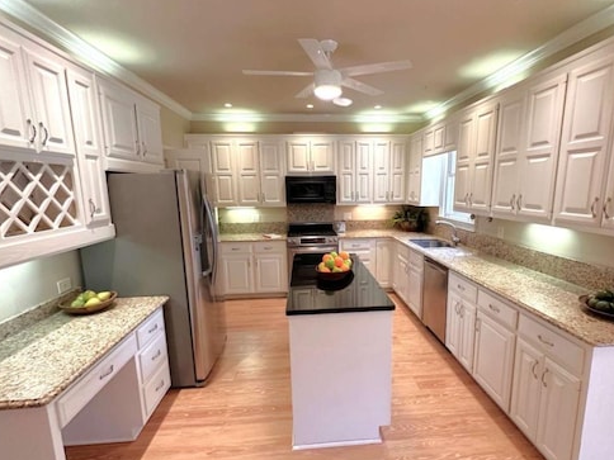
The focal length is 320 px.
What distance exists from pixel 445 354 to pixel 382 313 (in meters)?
1.60

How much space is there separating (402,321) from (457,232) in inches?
51.4

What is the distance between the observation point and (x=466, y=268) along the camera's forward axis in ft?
8.82

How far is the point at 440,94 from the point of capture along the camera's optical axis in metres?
3.83

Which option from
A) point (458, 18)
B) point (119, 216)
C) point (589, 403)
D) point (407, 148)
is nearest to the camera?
point (589, 403)

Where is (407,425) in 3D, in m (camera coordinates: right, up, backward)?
(0.72, -1.37, -2.13)

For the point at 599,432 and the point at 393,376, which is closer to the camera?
the point at 599,432

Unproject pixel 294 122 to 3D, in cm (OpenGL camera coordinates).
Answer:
(-14, 165, -506)

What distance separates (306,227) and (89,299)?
127 inches

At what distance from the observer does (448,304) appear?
287 cm

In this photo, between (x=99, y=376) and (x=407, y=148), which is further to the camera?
(x=407, y=148)

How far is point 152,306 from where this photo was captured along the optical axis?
7.90 feet

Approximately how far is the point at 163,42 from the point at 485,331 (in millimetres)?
3271

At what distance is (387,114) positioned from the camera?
195 inches

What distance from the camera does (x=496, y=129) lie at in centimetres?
264

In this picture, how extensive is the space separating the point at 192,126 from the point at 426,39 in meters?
3.69

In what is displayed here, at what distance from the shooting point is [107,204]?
8.00 ft

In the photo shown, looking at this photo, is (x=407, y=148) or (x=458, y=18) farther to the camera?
(x=407, y=148)

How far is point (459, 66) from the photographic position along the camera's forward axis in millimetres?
2909

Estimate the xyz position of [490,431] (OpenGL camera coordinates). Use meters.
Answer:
(1.25, -1.37, -2.01)

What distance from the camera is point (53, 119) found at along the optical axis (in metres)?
1.92

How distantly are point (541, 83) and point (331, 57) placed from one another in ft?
5.21

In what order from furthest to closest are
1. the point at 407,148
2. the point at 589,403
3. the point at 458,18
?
the point at 407,148, the point at 458,18, the point at 589,403
